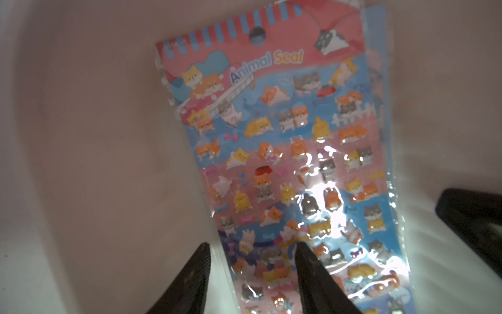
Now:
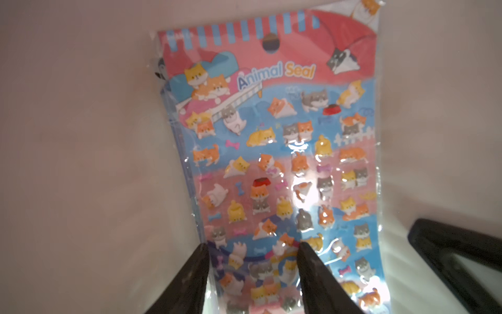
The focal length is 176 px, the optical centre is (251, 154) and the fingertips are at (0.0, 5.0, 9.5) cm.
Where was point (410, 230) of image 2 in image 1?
[437, 202]
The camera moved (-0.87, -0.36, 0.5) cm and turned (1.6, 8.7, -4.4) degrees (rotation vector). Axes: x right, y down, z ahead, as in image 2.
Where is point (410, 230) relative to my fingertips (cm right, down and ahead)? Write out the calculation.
Same point in image 1: (437, 202)
Lens distortion: small
Corrected for the turn = (437, 202) rotated by (-1.6, -8.7, 4.4) degrees = (385, 212)
Shift in x = 385 - 410 = -25 px
Pixels from centre = 385 - 251 = 134 px
Depth = (focal length * move right - pixels from centre * move ahead) / shift = (176 * (-0.87) - 134 * 0.5) / (-25) = (-153.12 - 67) / (-25) = -220.12 / (-25) = 8.8 cm
Right of the camera: about 8.0 cm
Down from the camera: about 3.6 cm
Offset = (right, down, depth) - fingertips = (8.0, 3.6, 8.8) - (0.0, 5.0, 9.5) = (8.0, -1.4, -0.7) cm
If I closed now, would that point be between the fingertips? no
